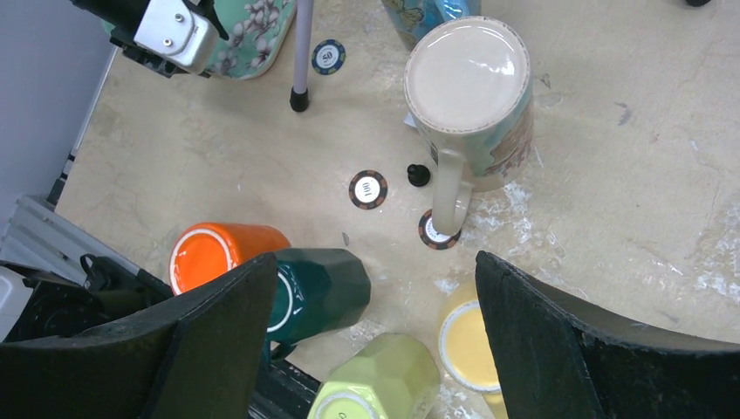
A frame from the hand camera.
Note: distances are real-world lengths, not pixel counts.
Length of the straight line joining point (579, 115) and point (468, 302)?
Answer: ~20.2 cm
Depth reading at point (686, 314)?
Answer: ~28.6 cm
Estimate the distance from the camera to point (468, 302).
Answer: ~24.2 cm
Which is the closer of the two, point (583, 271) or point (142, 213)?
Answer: point (583, 271)
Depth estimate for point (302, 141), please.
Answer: ~41.3 cm
